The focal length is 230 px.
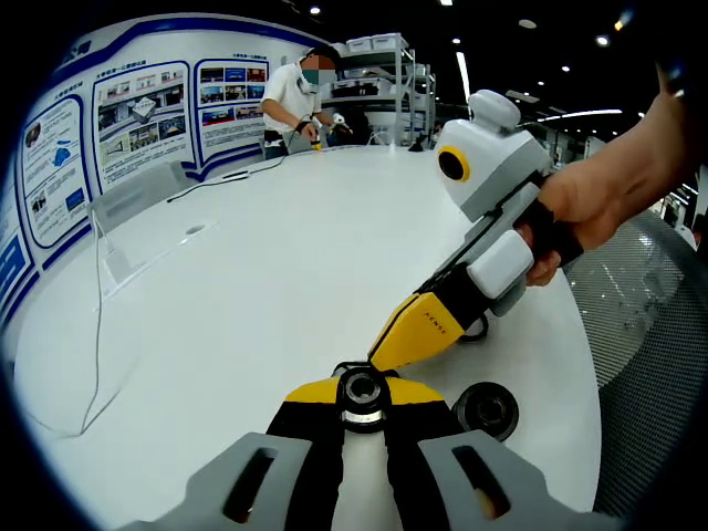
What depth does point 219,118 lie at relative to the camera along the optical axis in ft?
5.180

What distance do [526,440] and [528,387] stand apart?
1.69 inches

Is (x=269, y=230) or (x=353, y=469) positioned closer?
(x=353, y=469)

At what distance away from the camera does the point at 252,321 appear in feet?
0.613

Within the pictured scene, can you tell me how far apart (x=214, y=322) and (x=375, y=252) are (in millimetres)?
191

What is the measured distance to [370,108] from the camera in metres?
2.244

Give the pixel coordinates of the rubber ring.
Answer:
(343, 385)

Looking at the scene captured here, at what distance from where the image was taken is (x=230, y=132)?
176.6cm

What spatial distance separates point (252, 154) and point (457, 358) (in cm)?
269.9

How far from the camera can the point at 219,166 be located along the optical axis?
1833mm

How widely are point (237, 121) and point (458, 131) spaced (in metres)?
2.550

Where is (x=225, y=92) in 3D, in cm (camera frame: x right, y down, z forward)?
(-129.8, -172.5, 147.0)

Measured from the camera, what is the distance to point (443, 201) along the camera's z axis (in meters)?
0.434

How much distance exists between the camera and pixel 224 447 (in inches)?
3.76

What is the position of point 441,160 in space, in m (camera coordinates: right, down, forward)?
(0.058, -0.079, 0.147)

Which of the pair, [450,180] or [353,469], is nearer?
[353,469]

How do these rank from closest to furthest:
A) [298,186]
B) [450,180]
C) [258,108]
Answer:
1. [450,180]
2. [298,186]
3. [258,108]

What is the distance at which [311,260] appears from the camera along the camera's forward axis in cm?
26.3
